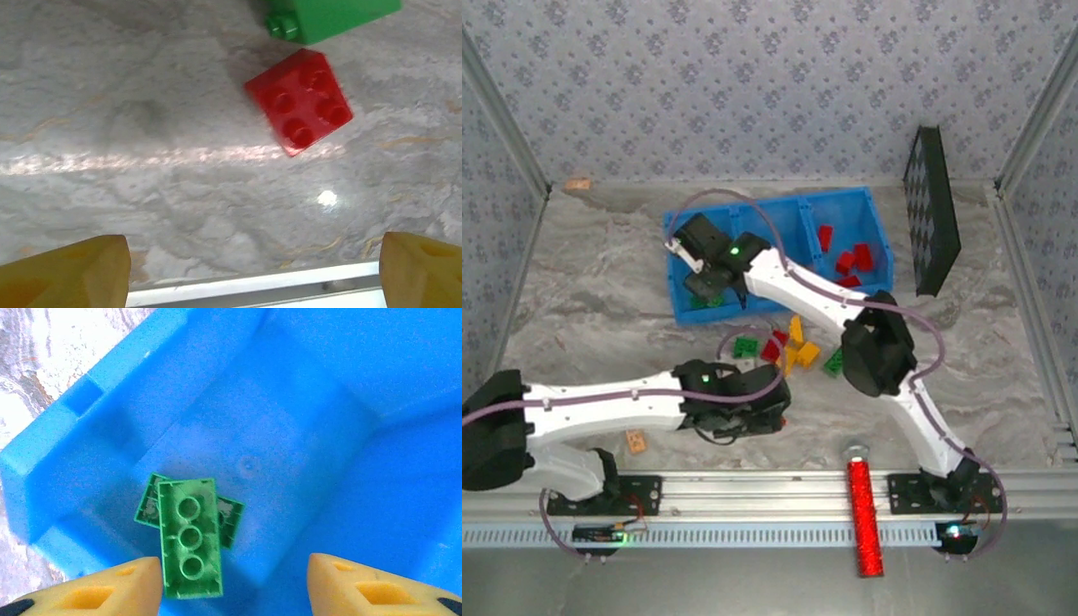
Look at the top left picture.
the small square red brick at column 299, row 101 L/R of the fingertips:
right
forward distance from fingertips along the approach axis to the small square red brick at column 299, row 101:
66 millimeters
